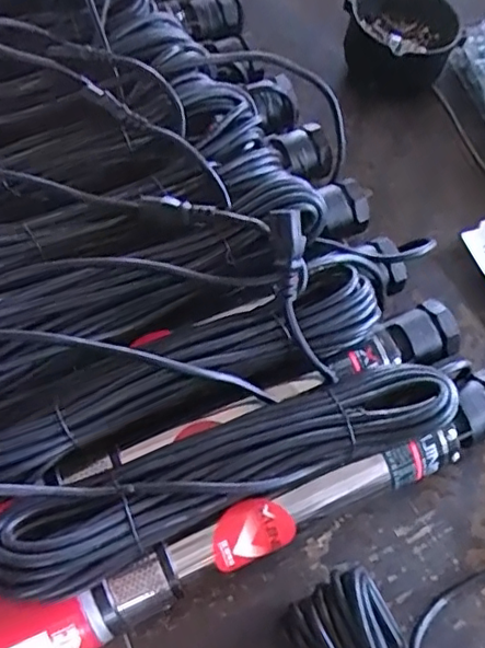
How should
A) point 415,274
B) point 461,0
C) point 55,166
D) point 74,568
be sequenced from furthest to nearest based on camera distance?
1. point 461,0
2. point 415,274
3. point 55,166
4. point 74,568

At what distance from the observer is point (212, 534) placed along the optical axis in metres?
0.461

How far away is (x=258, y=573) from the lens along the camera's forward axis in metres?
0.504

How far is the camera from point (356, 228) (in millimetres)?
634

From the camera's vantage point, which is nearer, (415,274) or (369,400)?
(369,400)

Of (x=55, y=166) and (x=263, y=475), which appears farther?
(x=55, y=166)

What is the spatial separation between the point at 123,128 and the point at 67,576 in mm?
378

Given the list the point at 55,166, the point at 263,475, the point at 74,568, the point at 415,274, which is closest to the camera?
the point at 74,568

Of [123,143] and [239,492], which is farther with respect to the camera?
[123,143]

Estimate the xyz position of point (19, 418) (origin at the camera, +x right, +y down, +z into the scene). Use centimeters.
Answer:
(-16.0, 6.8, 44.8)

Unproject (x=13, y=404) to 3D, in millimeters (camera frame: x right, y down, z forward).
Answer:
(-168, 59, 459)

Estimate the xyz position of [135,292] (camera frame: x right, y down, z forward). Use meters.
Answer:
(-0.085, -0.025, 0.497)

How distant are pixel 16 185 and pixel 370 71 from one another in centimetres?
43.5

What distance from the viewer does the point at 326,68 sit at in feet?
2.484

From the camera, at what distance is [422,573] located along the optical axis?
19.71 inches

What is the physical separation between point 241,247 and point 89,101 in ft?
0.657

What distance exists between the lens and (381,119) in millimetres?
716

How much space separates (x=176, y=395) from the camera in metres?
0.483

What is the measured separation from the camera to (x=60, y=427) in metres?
0.437

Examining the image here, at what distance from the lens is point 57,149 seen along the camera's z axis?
56.5cm

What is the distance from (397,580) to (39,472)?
29.5 cm

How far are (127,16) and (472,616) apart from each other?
64.0cm

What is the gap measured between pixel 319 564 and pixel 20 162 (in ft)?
1.420
